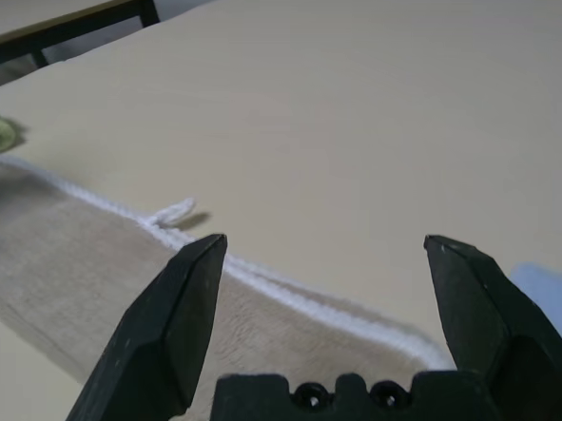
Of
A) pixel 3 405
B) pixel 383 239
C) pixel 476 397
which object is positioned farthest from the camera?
pixel 383 239

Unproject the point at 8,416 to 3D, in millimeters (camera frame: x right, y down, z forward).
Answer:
(-152, 115, 206)

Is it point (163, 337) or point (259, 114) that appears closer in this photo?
point (163, 337)

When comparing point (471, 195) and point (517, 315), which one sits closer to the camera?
point (517, 315)

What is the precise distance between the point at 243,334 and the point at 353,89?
0.393 m

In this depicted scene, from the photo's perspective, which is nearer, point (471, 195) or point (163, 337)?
point (163, 337)

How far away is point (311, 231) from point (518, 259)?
0.154 metres

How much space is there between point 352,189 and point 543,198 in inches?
6.44

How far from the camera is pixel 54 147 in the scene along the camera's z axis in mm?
449

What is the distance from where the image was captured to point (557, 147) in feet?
1.234

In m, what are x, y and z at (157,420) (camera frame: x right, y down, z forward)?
(-0.027, 0.046, 0.080)

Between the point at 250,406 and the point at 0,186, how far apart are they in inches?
17.04

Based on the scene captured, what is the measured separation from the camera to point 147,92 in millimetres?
566

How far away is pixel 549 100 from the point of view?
457 mm

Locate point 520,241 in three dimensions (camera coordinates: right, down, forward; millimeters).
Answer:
(183, 24, 281)

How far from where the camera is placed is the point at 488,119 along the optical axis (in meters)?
0.429

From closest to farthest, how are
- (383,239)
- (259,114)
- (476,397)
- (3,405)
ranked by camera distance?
(476,397) → (3,405) → (383,239) → (259,114)

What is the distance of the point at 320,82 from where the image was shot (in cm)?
54.8

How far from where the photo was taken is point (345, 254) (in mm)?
284

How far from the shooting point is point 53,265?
0.288 m

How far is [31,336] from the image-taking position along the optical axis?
0.243 meters

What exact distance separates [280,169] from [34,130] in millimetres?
348

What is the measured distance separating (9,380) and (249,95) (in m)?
0.421
